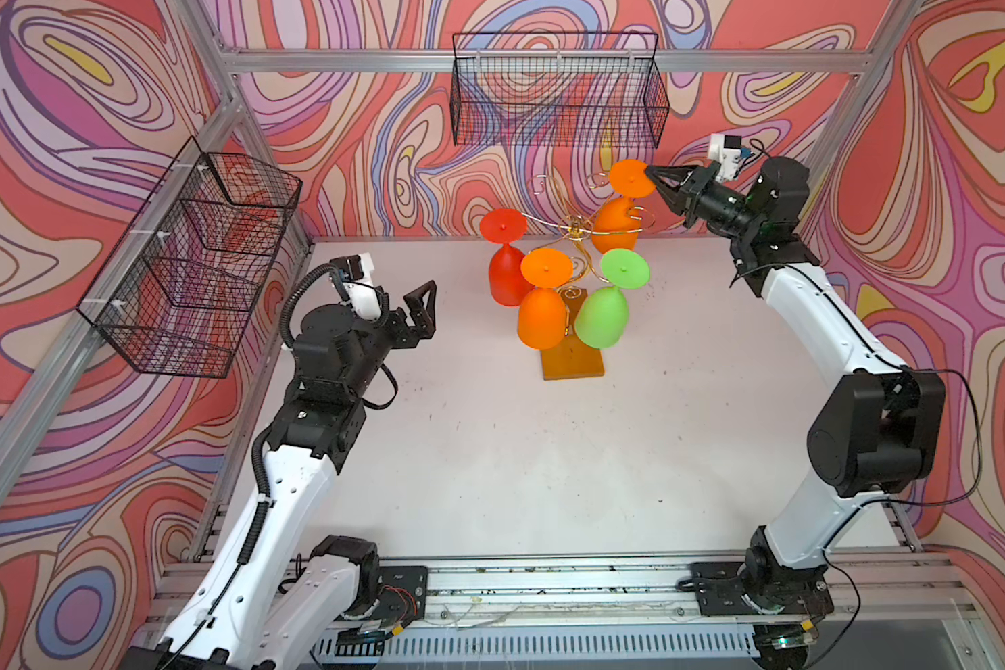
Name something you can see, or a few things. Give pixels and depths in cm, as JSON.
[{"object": "green wine glass", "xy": [601, 316], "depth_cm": 80.0}]
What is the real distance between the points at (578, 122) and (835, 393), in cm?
74.9
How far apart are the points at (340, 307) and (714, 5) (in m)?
0.830
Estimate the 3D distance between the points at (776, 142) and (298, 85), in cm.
101.1
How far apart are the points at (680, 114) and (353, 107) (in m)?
0.682
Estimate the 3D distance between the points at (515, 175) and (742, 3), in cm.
54.8
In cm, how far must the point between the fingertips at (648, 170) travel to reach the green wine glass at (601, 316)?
24.4
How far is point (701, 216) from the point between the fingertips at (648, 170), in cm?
11.4
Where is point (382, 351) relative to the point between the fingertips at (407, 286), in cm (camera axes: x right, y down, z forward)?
-0.8, 8.2, -10.6
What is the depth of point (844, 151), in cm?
104.2
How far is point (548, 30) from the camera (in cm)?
92.2
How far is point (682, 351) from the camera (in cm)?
106.2
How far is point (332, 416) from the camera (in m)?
0.533
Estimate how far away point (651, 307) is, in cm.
112.4
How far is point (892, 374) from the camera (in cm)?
48.9
